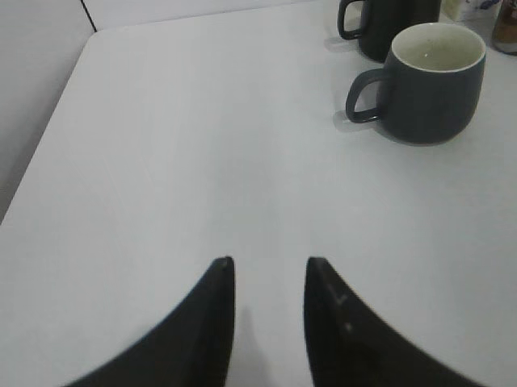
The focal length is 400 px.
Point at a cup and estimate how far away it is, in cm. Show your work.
Location: (430, 78)
Edge pixels: (398, 138), (440, 23)
Apparent size = sqrt((440 - 398)**2 + (138 - 23)**2) = 122 px
True size ~ 11.0 cm
Depth = focal length * true size / apparent size = 400 * 11.0 / 122 = 36.1 cm
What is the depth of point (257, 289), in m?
0.306
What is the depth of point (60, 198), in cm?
39.5
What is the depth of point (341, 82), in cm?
46.5
